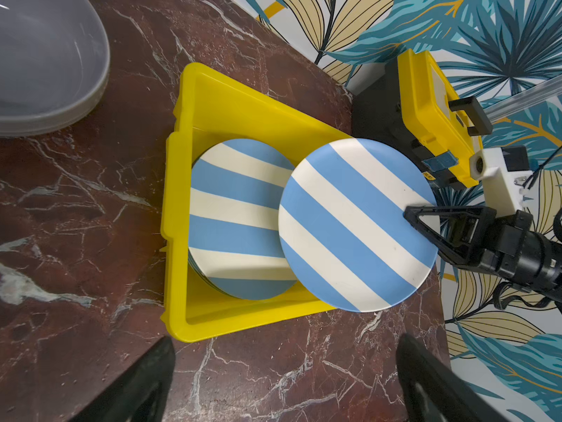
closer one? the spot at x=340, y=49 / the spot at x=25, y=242 the spot at x=25, y=242
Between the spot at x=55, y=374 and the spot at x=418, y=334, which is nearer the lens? the spot at x=55, y=374
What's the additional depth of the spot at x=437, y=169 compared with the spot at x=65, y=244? approximately 339 mm
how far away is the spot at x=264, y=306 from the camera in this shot approximately 249 mm
